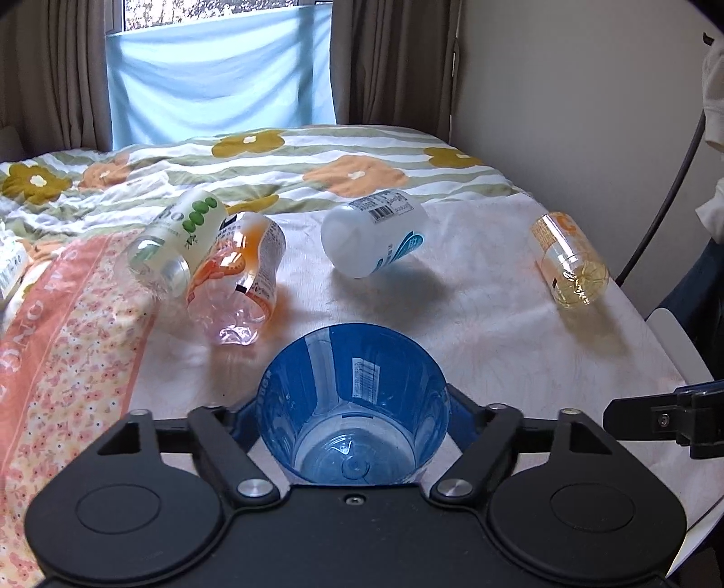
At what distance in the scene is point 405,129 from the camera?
128.0 cm

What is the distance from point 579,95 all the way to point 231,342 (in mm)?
1050

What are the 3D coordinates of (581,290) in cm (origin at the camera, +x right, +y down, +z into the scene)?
(20.2, -2.1, 25.2)

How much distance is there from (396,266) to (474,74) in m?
1.313

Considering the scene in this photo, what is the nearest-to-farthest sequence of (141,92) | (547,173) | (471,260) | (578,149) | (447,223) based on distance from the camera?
(471,260) → (447,223) → (578,149) → (547,173) → (141,92)

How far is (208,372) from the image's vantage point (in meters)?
0.206

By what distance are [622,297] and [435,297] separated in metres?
0.215

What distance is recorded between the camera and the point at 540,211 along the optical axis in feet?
1.272

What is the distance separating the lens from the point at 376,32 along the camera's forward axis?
3.526ft

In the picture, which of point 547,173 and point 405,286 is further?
point 547,173

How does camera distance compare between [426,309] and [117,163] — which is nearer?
[426,309]

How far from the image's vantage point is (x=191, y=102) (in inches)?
48.00

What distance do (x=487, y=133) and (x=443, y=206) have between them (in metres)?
1.036

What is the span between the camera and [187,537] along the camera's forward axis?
43 mm

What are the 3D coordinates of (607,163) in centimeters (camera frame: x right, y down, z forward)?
(66.7, -39.6, 63.7)

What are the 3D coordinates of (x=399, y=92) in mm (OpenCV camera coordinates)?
(200, -1005, 1285)

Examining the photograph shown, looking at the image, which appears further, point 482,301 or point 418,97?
point 418,97

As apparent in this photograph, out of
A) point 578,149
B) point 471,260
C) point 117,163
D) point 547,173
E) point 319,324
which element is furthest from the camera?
point 117,163

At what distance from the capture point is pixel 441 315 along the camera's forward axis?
0.831 feet

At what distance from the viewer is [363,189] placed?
80.9 centimetres

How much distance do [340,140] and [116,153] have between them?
0.946 m

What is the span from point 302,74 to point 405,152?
76.5cm

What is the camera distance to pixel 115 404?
7.09 inches
